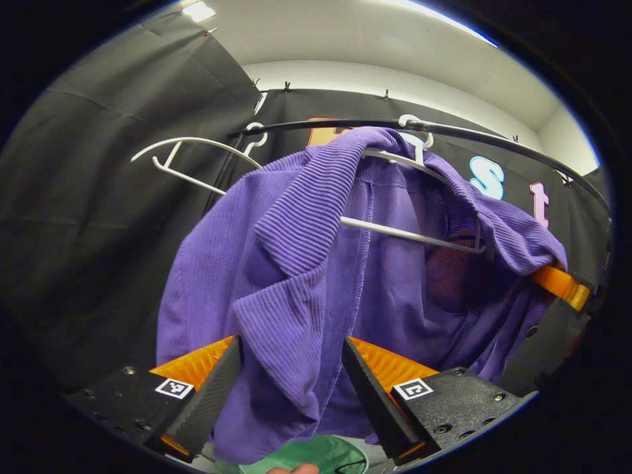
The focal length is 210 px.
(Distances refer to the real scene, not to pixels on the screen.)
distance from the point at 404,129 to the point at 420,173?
8.3cm.
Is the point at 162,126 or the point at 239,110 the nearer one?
The point at 162,126.
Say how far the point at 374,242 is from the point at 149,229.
64.2cm.
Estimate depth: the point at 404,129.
24.6cm.
